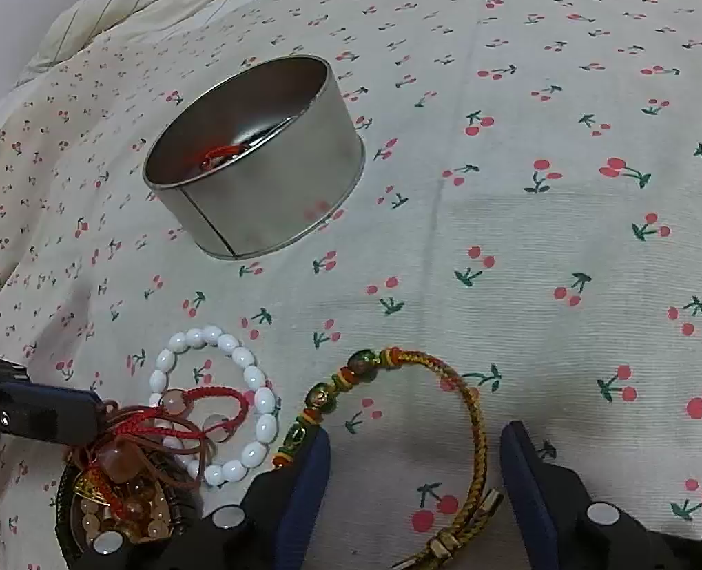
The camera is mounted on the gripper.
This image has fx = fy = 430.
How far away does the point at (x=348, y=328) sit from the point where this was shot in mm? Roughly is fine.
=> 141 mm
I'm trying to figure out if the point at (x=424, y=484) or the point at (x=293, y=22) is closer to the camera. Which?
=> the point at (x=424, y=484)
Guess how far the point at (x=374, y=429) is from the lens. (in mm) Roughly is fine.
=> 121 mm
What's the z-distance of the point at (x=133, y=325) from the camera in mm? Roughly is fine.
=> 196 mm
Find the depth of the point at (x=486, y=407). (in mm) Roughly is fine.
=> 110 mm
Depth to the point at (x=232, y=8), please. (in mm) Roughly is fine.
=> 507 mm
